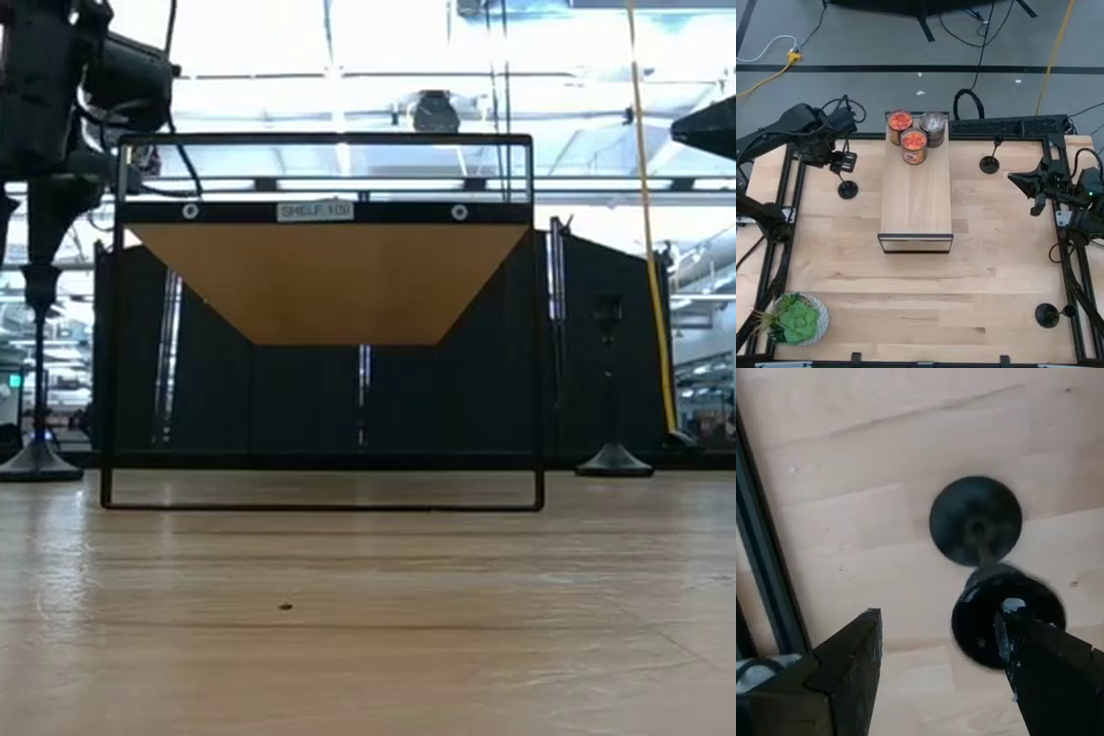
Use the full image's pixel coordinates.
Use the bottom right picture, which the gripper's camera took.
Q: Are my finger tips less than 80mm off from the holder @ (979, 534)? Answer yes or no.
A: no
